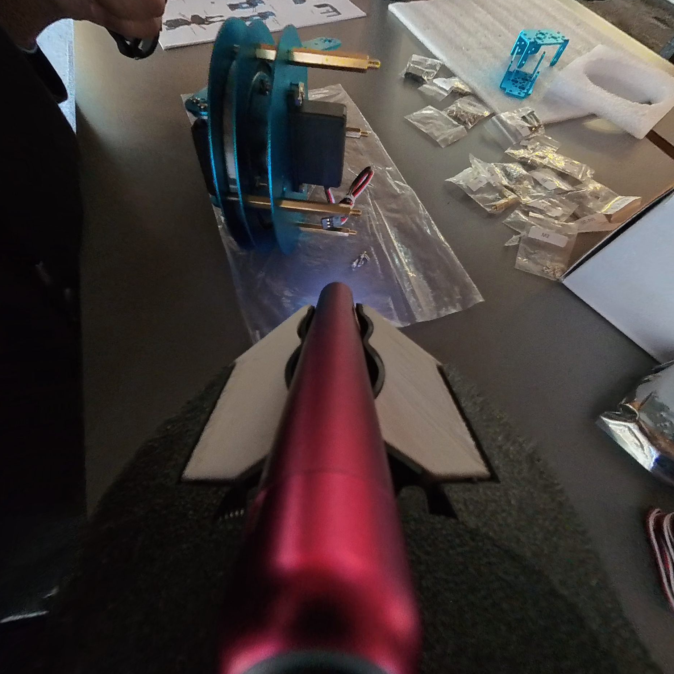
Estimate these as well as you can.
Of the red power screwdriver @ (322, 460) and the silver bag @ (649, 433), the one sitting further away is the silver bag.
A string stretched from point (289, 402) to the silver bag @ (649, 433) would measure 22 cm.
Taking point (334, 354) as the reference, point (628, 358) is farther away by 13 cm.
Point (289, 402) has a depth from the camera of 7 cm.
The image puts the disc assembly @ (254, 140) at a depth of 15 cm.
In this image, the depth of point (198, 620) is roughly 4 cm.
